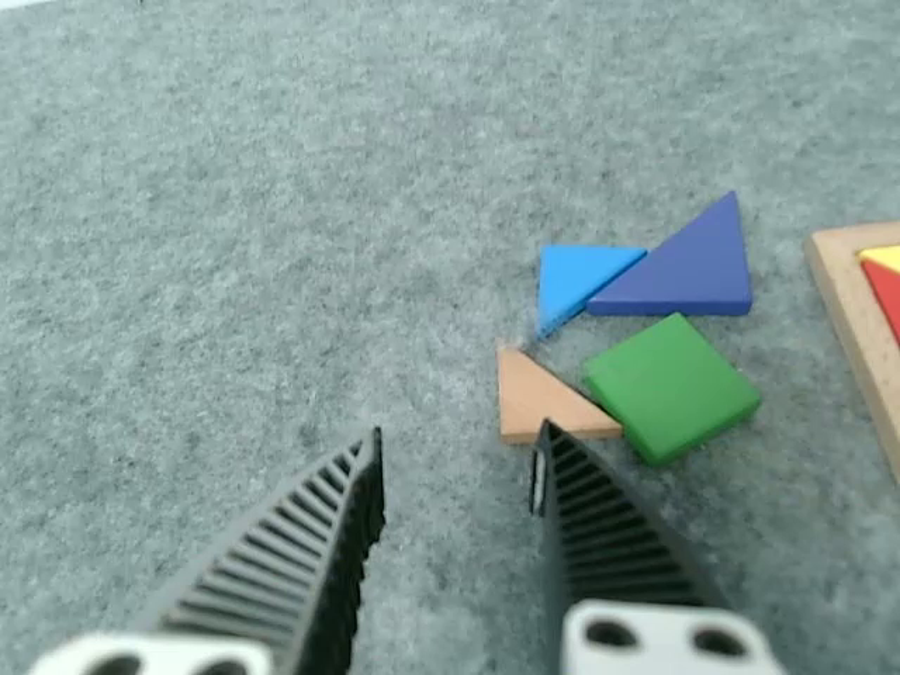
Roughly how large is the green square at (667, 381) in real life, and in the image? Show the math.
Actual span: about 3.3 cm
Edge pixels: (639, 332), (702, 441)
Span in pixels = sqrt((702 - 639)^2 + (441 - 332)^2) = 126 px
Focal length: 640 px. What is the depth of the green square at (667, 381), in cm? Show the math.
Depth = focal length * actual span / span in pixels = 640 * 3.3 / 126 = 16.8 cm
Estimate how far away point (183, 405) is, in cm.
18.5
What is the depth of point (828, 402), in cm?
17.6
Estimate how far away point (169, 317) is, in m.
0.200
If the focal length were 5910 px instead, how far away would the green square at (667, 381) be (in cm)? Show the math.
Depth = focal length * actual span / span in pixels = 5910 * 3.3 / 126 = 154.8 cm
